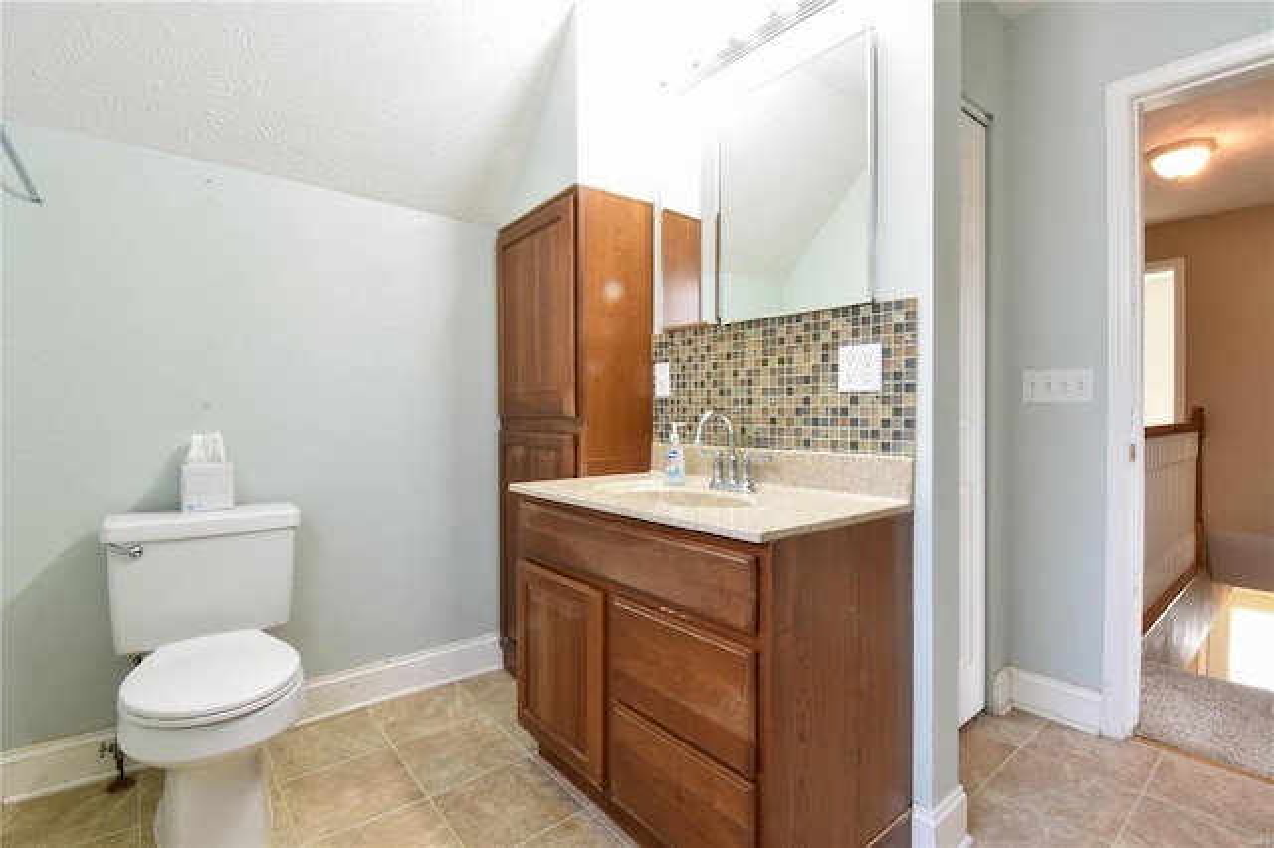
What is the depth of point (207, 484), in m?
1.77
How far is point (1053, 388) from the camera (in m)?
1.99
